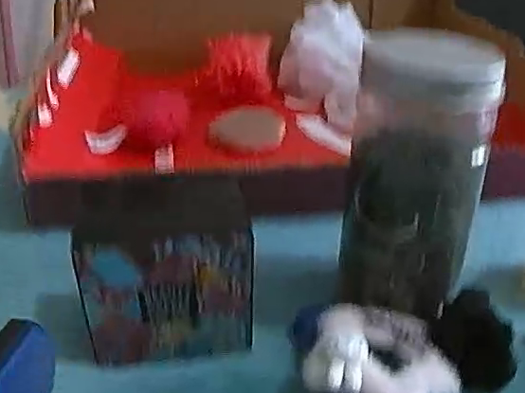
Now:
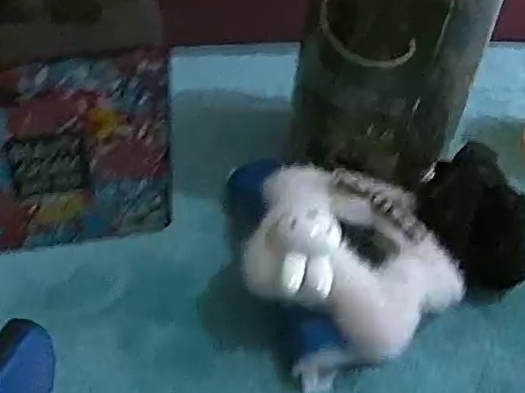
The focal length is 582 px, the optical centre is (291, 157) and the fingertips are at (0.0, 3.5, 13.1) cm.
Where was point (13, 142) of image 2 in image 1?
[145, 289]
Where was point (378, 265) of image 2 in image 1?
[396, 370]
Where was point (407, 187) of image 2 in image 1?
[422, 319]
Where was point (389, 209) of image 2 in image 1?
[407, 334]
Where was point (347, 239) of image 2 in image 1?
[374, 353]
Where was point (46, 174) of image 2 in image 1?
[167, 311]
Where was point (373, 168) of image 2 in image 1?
[396, 306]
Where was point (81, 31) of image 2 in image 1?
[192, 215]
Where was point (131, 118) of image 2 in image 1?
[227, 275]
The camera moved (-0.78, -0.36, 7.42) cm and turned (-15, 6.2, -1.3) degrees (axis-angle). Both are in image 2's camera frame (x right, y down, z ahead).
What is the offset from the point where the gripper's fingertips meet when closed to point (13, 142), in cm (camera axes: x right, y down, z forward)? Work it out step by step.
Match in image 1: (145, 289)
Lens distortion: too large to triangulate
Depth by eye ~ 13.6 cm
Right of the camera ~ -7.1 cm
Down from the camera ~ -0.4 cm
From the fingertips = (right, down, depth) - fingertips = (-7.1, -0.4, 13.6) - (0.0, 3.5, 13.1) = (-7.1, -3.9, 0.5) cm
Between the fingers? no
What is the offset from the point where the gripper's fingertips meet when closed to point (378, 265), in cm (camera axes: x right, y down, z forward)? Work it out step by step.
Match in image 1: (396, 370)
Lens distortion: too large to triangulate
Depth by eye ~ 14.6 cm
Right of the camera = (x - centre x) * depth / focal length = (378 - 291) * 14.6 / 582 = 2.2 cm
Down from the camera = (y - centre y) * depth / focal length = (265 - 157) * 14.6 / 582 = 2.7 cm
From the fingertips = (right, down, depth) - fingertips = (2.2, 2.7, 14.6) - (0.0, 3.5, 13.1) = (2.2, -0.8, 1.5) cm
Between the fingers? no
